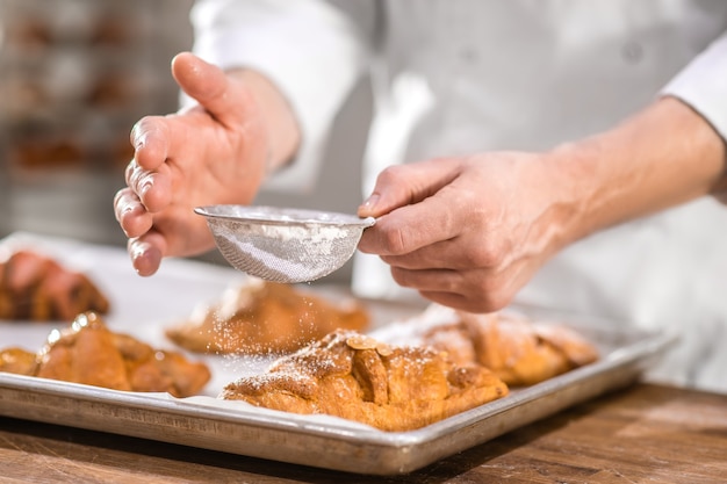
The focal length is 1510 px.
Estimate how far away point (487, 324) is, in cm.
83.6
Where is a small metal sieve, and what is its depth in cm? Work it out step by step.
Position in the image: (285, 240)
Edge pixels: (213, 233), (357, 245)
Size in pixels = √((357 - 213)² + (245 - 233)²) = 144 px
Actual size ≈ 6.7 cm
Distance = focal length × actual size / size in pixels = 1510 × 6.7 / 144 = 70.3 cm
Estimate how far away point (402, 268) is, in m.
0.76
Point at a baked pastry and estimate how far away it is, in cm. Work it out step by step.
Position in the image: (368, 383)
Edge pixels: (229, 383), (505, 385)
Size in pixels = √((505 - 229)² + (385 - 383)²) = 276 px
Actual size ≈ 12.7 cm
Distance = focal length × actual size / size in pixels = 1510 × 12.7 / 276 = 69.5 cm
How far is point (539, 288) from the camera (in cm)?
102.8
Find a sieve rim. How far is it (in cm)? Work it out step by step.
Position in the image: (280, 214)
Edge pixels: (194, 209), (375, 221)
Size in pixels = √((375 - 194)² + (221 - 209)²) = 181 px
Actual size ≈ 8.9 cm
Distance = focal length × actual size / size in pixels = 1510 × 8.9 / 181 = 74.2 cm
